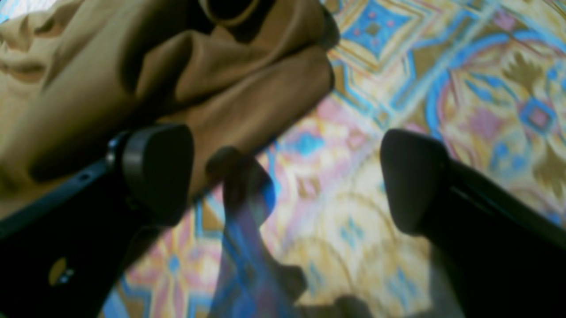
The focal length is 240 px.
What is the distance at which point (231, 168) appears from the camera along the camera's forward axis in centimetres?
13.7

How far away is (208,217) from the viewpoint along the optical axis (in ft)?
0.445

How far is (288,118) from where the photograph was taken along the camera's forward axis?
0.131 metres

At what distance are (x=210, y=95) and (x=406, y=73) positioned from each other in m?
0.097

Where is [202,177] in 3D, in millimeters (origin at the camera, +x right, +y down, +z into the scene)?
(-45, 10, 138)

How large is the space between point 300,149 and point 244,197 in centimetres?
4.0

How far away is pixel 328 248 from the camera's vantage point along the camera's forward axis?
11.3cm

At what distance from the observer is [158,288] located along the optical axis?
0.451ft

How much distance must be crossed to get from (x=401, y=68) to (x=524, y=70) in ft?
0.159

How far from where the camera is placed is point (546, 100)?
0.097 m

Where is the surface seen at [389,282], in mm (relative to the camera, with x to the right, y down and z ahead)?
(45, 52, 103)

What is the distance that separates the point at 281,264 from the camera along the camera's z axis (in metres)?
0.117

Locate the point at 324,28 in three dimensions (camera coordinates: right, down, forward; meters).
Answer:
(0.024, -0.075, 0.138)

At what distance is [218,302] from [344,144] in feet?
0.336

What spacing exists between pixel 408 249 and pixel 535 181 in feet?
0.181

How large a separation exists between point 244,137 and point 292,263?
6.9cm

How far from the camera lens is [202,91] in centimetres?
12.0

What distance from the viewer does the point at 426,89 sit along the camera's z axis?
4.44 inches
